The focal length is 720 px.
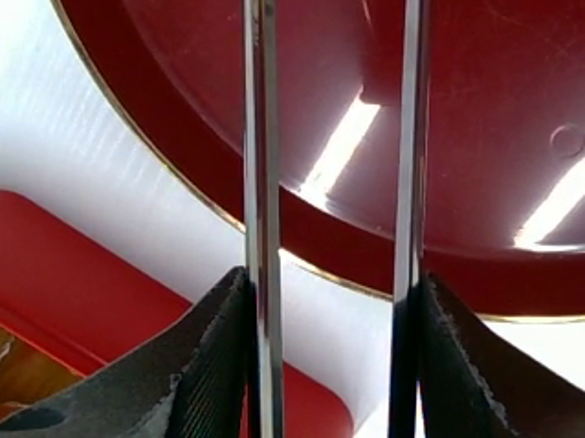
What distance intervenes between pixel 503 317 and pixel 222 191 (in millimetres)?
101

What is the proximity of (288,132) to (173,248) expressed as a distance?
0.069m

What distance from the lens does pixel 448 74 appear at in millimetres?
225

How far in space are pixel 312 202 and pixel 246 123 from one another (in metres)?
0.036

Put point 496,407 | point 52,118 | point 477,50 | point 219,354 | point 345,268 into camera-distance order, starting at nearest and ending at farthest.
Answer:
point 496,407, point 219,354, point 477,50, point 345,268, point 52,118

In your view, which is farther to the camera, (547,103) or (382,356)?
(382,356)

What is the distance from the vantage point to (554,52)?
215 mm

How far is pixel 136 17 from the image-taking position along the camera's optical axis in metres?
0.238

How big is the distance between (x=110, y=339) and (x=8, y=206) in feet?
0.226

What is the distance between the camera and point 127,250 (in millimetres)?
284

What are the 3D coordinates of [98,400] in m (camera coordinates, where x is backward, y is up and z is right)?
(-0.084, -0.021, -0.022)

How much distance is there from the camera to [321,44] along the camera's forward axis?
23.0 cm

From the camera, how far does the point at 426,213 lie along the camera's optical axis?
0.245 metres

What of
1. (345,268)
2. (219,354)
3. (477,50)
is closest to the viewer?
(219,354)

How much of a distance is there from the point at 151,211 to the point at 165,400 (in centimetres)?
19.7

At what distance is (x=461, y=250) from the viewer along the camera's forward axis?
247mm

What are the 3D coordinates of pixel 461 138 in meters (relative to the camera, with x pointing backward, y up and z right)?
(-0.233, 0.027, 0.056)

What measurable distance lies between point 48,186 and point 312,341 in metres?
0.117

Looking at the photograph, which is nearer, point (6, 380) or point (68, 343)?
point (68, 343)

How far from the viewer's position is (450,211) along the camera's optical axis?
0.243 meters

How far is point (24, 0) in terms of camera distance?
250 mm

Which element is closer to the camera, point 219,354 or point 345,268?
point 219,354

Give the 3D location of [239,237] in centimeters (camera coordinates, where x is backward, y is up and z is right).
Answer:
(-27.1, -0.7, -1.9)
